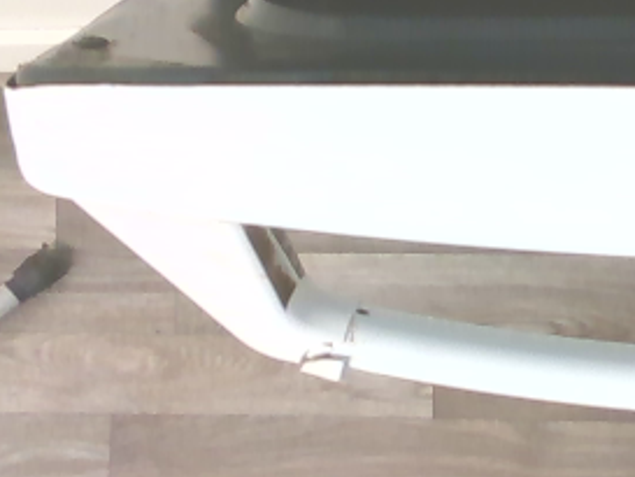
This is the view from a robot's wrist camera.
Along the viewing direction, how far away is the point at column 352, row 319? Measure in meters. 0.417 meters
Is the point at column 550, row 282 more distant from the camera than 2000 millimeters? no
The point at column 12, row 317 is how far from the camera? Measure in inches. 44.8 inches
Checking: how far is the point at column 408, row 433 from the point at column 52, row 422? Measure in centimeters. 27.8 centimeters
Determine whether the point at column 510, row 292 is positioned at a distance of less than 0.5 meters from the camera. no
